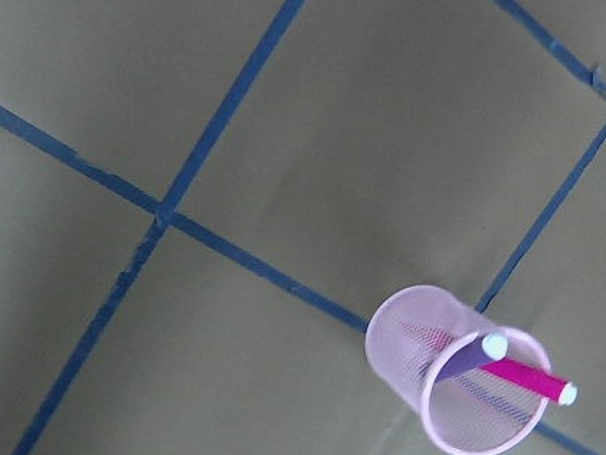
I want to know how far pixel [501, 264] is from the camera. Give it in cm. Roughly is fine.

About 51cm from the camera.

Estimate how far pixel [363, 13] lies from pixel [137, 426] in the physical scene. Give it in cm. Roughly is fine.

Close to 31cm.

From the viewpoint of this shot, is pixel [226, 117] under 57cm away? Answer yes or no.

yes

